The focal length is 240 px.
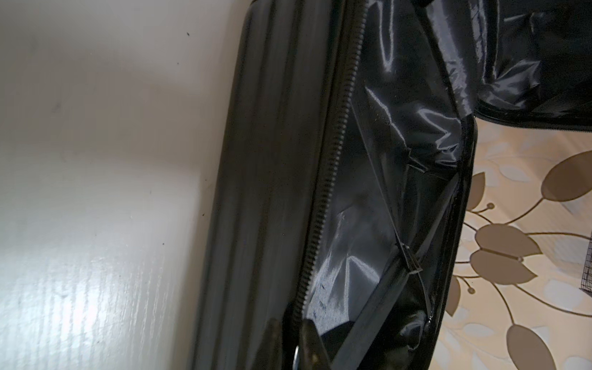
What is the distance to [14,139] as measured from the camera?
9.5 cm

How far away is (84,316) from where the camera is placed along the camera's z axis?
12.0 centimetres

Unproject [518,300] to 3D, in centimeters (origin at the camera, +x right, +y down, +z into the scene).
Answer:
(58.5, 28.5, 63.5)

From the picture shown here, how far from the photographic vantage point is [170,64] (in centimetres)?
13.3

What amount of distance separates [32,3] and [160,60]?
0.154 feet

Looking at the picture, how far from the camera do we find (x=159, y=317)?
0.15 m

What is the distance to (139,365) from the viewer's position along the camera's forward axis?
0.473ft

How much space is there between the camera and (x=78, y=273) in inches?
4.56

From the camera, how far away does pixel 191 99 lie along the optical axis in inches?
5.65

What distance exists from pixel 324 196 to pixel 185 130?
102 millimetres

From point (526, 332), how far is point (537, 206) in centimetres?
30.4

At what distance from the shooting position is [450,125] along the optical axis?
11.86 inches

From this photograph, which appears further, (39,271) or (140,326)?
(140,326)

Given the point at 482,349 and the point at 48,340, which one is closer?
the point at 48,340

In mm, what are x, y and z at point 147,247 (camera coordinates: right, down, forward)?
(-87, 35, 138)

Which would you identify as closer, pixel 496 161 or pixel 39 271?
pixel 39 271

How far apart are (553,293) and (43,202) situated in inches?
36.53

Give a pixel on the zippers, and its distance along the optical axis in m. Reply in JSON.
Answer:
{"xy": [324, 204], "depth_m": 0.084}
